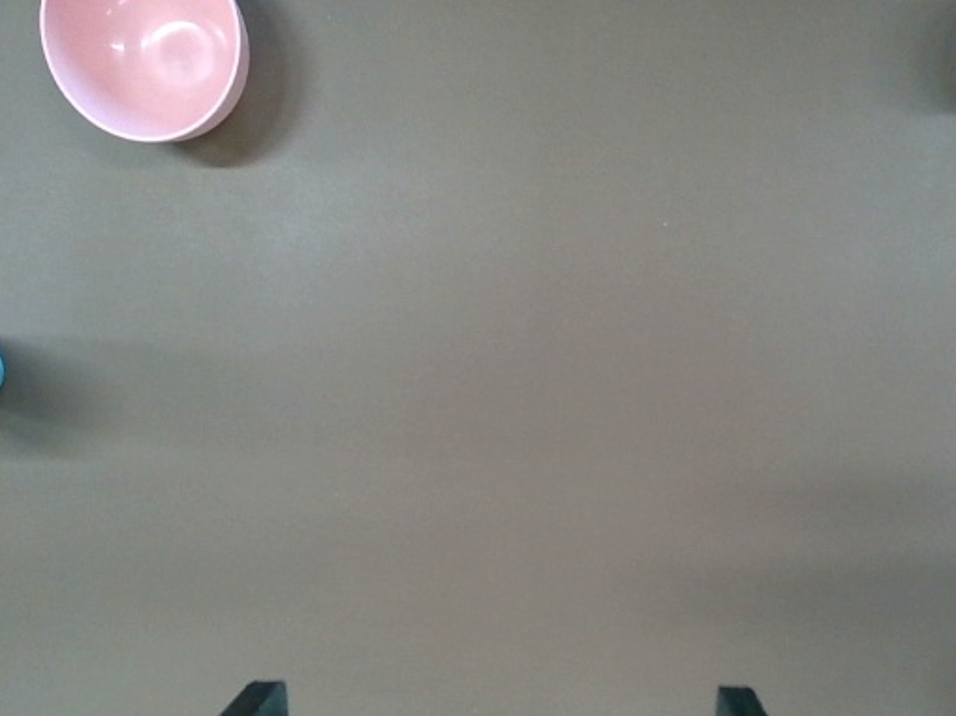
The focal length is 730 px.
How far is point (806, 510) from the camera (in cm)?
58.5
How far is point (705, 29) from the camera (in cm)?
52.1
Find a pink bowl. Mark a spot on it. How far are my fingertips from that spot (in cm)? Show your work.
Where the fingertips would meet: at (509, 703), depth ≈ 16.4 cm
Pink bowl: at (149, 59), depth ≈ 52.3 cm
Ahead = object depth - fingertip depth = 52.3 - 16.4 = 35.9 cm
Right of the fingertips ≈ -28.6 cm
Down from the fingertips ≈ -33.6 cm
Total distance = √(ahead² + right² + down²) = √(35.9² + (-28.6)² + (-33.6)²) = 56.9 cm
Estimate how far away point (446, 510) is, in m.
0.595
